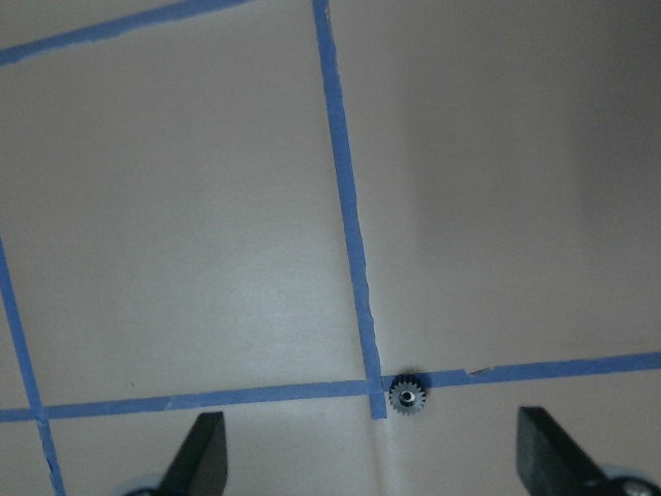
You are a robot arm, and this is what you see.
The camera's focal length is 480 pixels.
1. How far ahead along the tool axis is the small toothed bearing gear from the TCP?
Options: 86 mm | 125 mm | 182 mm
125 mm
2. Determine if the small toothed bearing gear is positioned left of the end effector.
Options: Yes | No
No
